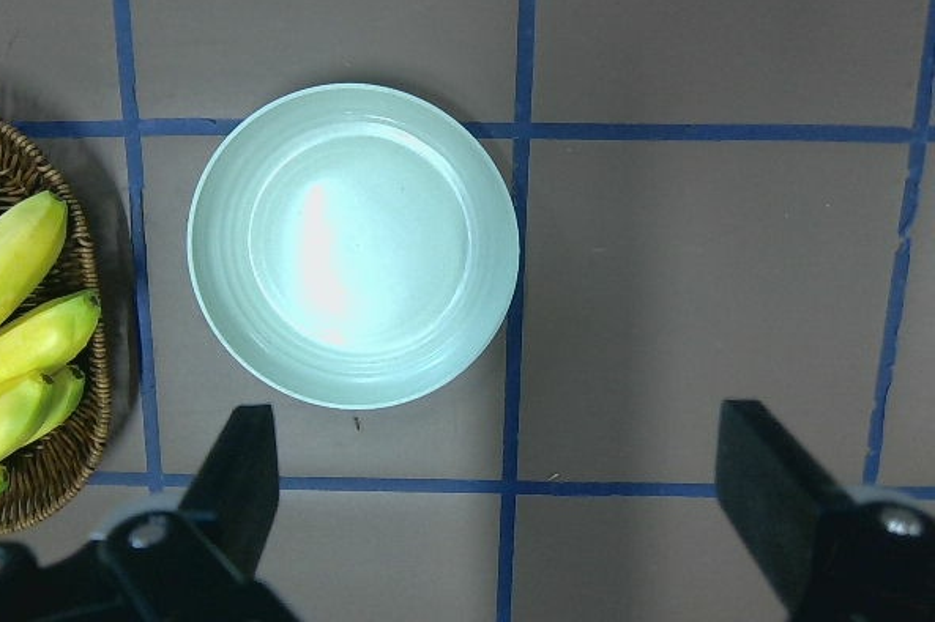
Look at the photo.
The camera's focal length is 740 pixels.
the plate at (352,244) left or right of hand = Left
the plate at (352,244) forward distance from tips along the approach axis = 29.5 cm
